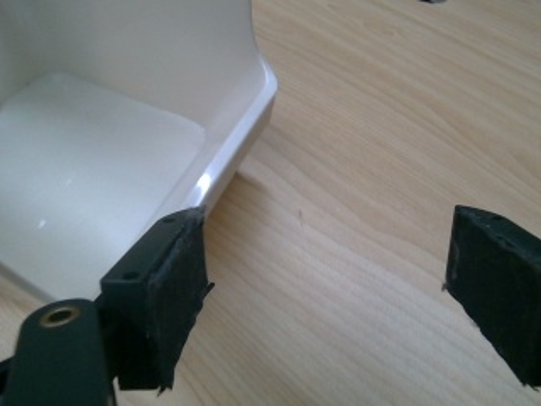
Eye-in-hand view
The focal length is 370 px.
measured distance the white tray @ (92, 161) to the spot at (305, 242) - 128 mm
the spot at (305, 242) observed depth - 195 mm
the white tray @ (92, 161)/the spot at (350, 87) closer to camera - The white tray @ (92, 161)
Euclidean distance the spot at (469, 332) to the spot at (293, 334) - 87 mm
sensor-to-spot at (333, 114) distance - 250 mm
camera depth of the spot at (469, 332) - 173 mm
the spot at (499, 342) / the spot at (350, 87) distance - 224 mm
farther object (the spot at (411, 109) | the spot at (499, 342)) - The spot at (411, 109)
